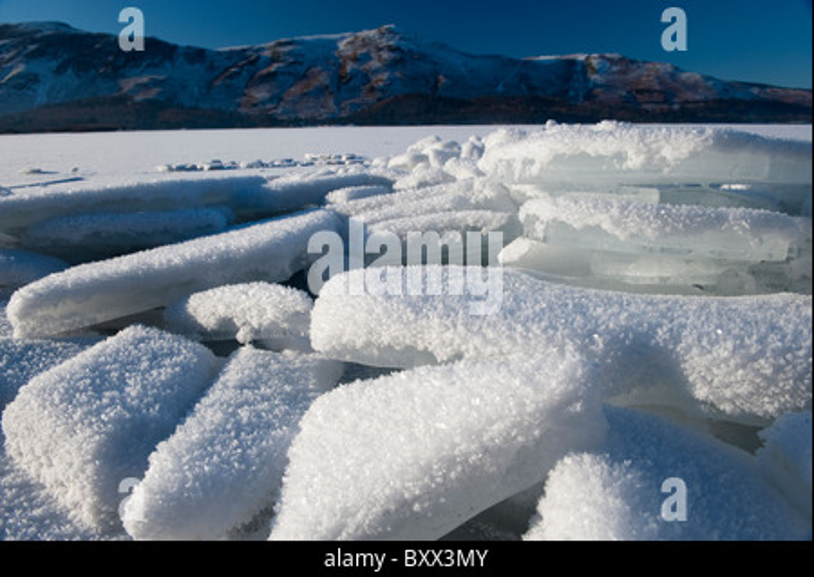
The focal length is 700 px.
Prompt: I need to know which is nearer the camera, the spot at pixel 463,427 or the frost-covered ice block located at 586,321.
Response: The closer one is the spot at pixel 463,427.

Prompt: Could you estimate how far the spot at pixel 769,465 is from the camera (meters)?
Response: Somewhere near 0.771 m.

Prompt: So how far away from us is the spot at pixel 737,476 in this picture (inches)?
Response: The depth is 30.2 in.

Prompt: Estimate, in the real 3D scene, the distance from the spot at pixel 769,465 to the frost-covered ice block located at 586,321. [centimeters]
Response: I get 26.7 cm.

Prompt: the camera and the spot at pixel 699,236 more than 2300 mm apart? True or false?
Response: False.

